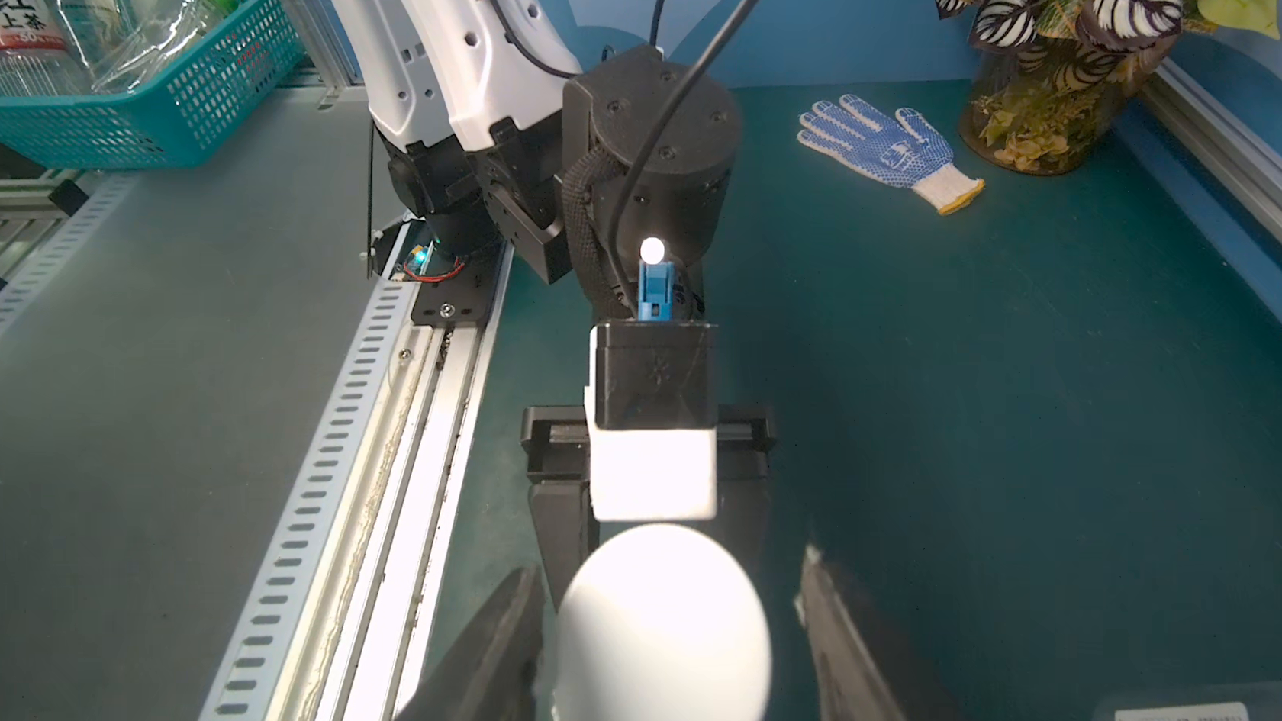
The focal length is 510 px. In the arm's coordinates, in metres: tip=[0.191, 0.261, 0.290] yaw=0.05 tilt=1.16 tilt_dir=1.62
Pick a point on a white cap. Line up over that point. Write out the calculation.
White cap: at (665, 652)
Going straight down, the gripper lands at: (692, 602)
Gap right in the picture ≈ -0.004 m
Gap up in the picture ≈ -0.008 m
Picture right, in the arm's axes = (cos(yaw), sin(yaw)) = (cos(0.05), sin(0.05)) = (0.999, 0.050)
Picture up, in the arm's axes = (-sin(yaw), cos(yaw)) = (-0.050, 0.999)
Move = gap right × picture right + gap up × picture up = -0.004 × (0.999, 0.050) + (-0.008) × (-0.050, 0.999) = (-0.004, -0.008) m
Goal = tip + move = (0.191, 0.261) + (-0.004, -0.008) = (0.187, 0.253) m
Distance to move = √((-0.004)² + (-0.008)²) = 0.009 m
Lined up before the move (within 0.02 m)? 0.009 < 0.02, so yes
